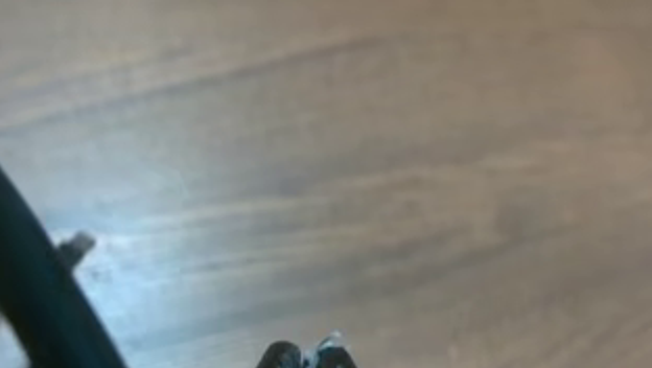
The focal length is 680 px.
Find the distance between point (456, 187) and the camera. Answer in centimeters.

About 55.7cm.

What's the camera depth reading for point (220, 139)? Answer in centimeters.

About 48.3cm.

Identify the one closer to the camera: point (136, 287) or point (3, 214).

Point (3, 214).

